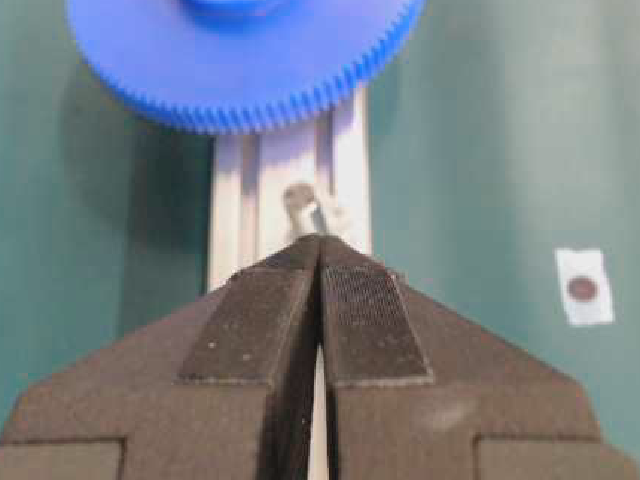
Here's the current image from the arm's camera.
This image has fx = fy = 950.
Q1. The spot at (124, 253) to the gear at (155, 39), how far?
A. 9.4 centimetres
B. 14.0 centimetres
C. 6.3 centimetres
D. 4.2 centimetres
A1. A

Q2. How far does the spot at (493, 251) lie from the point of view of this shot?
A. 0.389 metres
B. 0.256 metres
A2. A

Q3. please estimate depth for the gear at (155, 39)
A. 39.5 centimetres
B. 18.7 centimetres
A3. A

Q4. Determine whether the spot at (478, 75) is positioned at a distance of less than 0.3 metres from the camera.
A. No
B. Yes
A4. A

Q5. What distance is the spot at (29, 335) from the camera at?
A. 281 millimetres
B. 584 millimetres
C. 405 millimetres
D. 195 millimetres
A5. C

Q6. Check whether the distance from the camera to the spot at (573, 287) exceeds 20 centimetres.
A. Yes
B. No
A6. A

